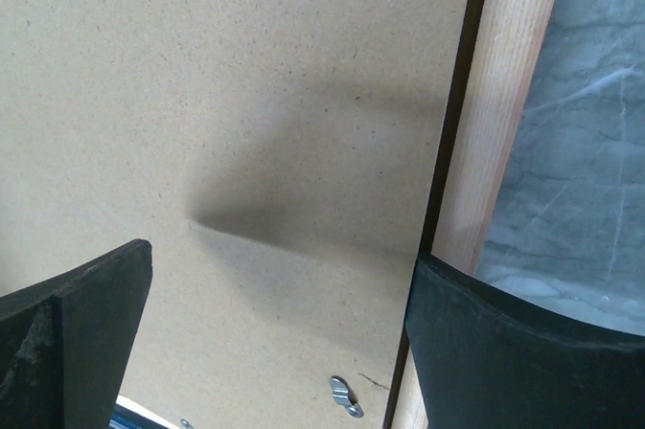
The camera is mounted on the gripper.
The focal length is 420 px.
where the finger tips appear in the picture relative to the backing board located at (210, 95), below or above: below
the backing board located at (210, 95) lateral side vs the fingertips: left
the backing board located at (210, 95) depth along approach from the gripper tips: 1.4 in
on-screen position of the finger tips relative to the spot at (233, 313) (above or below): above
